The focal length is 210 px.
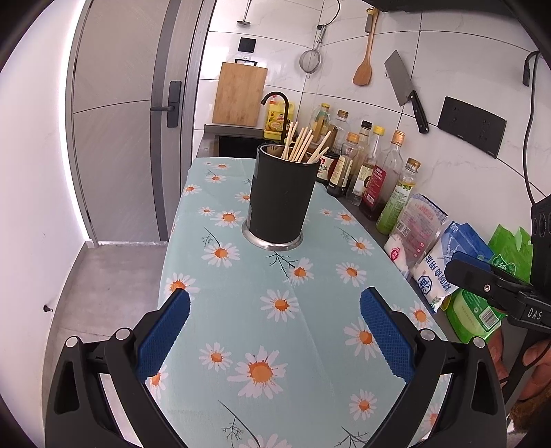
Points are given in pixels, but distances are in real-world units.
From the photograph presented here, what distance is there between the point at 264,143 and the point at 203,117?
1.274 feet

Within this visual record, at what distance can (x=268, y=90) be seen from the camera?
1.014m

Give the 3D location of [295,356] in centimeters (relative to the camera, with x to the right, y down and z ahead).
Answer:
(2.2, 15.2, 22.4)

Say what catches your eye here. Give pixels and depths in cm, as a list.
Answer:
- black cylindrical utensil holder [281,198]: 32.9 cm
- daisy-print tablecloth [241,310]: 26.7 cm
- cleaver [405,88]: 40.7 cm

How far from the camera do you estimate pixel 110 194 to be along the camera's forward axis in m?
1.116

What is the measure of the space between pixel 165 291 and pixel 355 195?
54.4 cm

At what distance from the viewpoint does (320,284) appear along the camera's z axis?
0.331 meters

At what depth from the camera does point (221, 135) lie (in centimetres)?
103.9

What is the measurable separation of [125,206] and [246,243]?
1.316 m

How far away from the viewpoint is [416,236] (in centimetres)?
35.7

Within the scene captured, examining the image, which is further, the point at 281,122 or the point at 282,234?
the point at 281,122

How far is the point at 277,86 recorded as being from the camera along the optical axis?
1011 mm

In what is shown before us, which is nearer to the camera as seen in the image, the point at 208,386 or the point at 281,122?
the point at 208,386

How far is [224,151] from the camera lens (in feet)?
3.575

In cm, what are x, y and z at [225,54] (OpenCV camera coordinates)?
(-27.4, -94.0, 82.4)

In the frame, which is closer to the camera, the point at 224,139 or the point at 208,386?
the point at 208,386

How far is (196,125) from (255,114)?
343 mm

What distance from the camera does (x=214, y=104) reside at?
1.000 m
